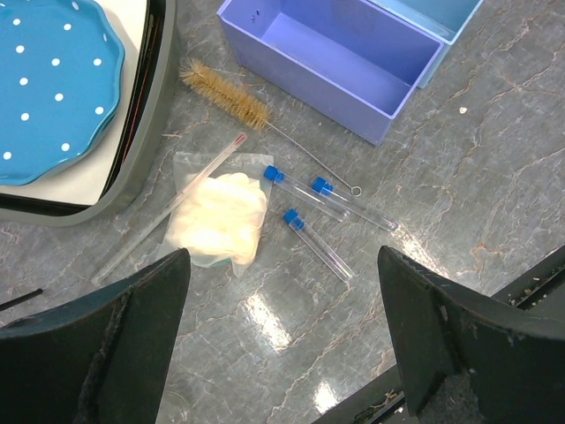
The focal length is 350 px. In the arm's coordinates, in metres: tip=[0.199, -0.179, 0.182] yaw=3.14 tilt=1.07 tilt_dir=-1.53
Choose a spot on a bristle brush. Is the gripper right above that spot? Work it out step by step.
Bristle brush: pixel (225, 93)
Spot straight below the gripper: (302, 269)
Gap right in the image ≈ -0.069 m
Gap up in the image ≈ 0.165 m
Image right, in the arm's axes = (cos(yaw), sin(yaw)) = (cos(3.14), sin(3.14)) = (-1.000, 0.002)
Image up, in the arm's axes = (-sin(yaw), cos(yaw)) = (-0.002, -1.000)
Move = gap right × image right + gap up × image up = -0.069 × (-1.000, 0.002) + 0.165 × (-0.002, -1.000) = (0.069, -0.165) m
New position = tip + move = (0.199, -0.179) + (0.069, -0.165) = (0.268, -0.344) m
Length of the move = √(0.069² + (-0.165)²) = 0.179 m
Lined up (within 0.02 m)? 0.179 ≥ 0.02, so no
